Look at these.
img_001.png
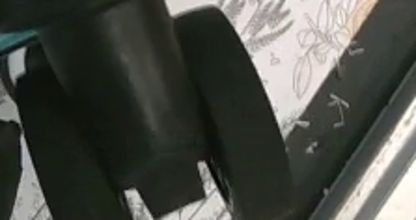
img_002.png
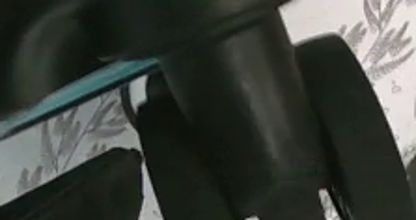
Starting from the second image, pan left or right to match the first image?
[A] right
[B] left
A
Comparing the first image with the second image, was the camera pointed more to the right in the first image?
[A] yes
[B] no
A
